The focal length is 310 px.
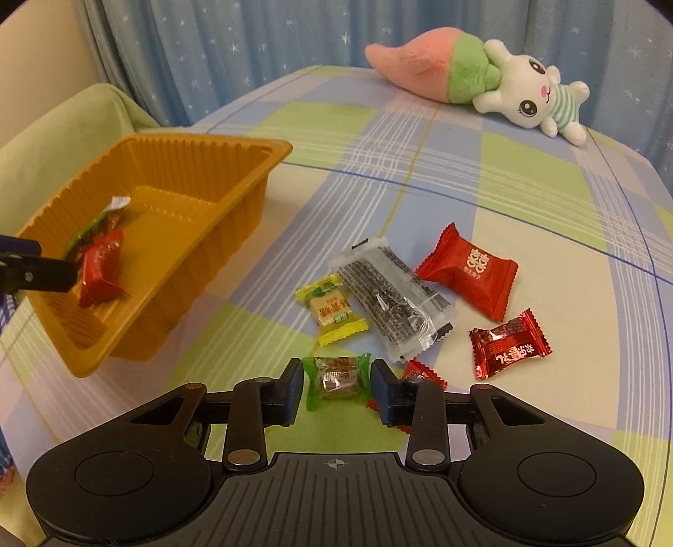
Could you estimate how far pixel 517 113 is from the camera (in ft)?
1.13

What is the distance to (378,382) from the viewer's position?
112mm

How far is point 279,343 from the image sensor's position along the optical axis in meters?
0.20

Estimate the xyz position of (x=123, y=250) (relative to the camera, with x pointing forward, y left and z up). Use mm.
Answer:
(261, 212, 41)

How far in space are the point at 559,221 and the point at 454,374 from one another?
20.1 centimetres

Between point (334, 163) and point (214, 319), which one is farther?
point (334, 163)

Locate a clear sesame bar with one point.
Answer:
(393, 303)

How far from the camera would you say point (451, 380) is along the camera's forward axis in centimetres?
17.3

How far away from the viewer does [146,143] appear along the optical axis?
28.2cm

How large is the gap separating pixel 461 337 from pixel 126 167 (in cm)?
40.8

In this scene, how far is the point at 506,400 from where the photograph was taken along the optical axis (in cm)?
7.6

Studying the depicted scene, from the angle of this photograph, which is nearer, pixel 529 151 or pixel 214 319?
pixel 214 319

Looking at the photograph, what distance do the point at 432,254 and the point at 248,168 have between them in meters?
0.16

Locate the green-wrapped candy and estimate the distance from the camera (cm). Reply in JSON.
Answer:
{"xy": [338, 379], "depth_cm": 16.3}

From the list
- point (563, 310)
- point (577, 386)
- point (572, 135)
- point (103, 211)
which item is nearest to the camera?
point (577, 386)

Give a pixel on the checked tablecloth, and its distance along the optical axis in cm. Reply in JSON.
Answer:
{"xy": [420, 176], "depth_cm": 29.0}

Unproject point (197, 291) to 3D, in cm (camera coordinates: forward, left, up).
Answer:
(21.6, 10.2, 0.0)

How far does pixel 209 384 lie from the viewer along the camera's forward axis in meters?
0.18

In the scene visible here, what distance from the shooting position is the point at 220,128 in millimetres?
398

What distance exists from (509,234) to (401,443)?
0.19 metres
